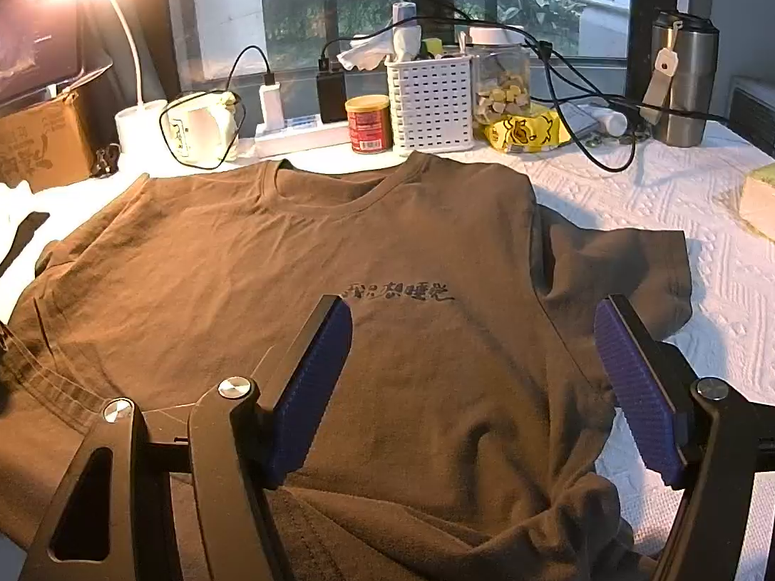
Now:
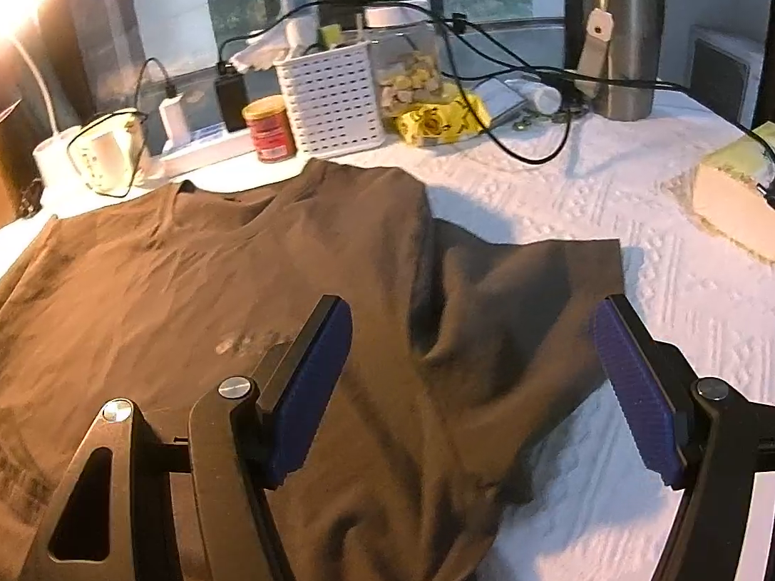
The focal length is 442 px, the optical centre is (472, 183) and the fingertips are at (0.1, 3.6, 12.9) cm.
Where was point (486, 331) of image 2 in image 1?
[591, 284]
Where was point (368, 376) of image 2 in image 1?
[490, 316]
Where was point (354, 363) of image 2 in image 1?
[475, 307]
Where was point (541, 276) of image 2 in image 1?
[626, 252]
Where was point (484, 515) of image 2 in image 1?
[602, 415]
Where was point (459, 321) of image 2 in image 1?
[571, 274]
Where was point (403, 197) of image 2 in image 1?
[511, 184]
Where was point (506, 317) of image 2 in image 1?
[604, 277]
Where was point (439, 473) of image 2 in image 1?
[564, 383]
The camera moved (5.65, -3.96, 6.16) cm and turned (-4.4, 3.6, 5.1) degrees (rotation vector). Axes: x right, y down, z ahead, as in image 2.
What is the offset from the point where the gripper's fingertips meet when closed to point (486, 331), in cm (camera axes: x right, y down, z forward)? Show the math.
Match in image 1: (591, 284)
Lens distortion: small
Without the rotation = (591, 284) rotated by (4.4, -3.6, -5.1) degrees = (567, 238)
Parallax in y = 238 - 331 = -93 px
Pixels from centre = 238 - 183 = 55 px
Depth = (focal length · move down - pixels from centre · move ahead) / parallax = (442 · (-3.96) - 55 · 6.16) / (-93) = (-1750.32 - 338.8) / (-93) = -2089.12 / (-93) = 22.5 cm
Right of the camera ≈ 0.7 cm
Down from the camera ≈ 7.8 cm
From the fingertips = (right, down, depth) - fingertips = (0.7, 7.8, 22.5) - (0.1, 3.6, 12.9) = (0.6, 4.2, 9.6) cm
Between the fingers? no
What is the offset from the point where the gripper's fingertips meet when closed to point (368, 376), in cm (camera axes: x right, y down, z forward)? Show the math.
Match in image 1: (490, 316)
Lens distortion: too large to triangulate
Depth ≈ 20.7 cm
Right of the camera ≈ -5.4 cm
Down from the camera ≈ 9.9 cm
From the fingertips = (right, down, depth) - fingertips = (-5.4, 9.9, 20.7) - (0.1, 3.6, 12.9) = (-5.5, 6.3, 7.8) cm
Between the fingers? no
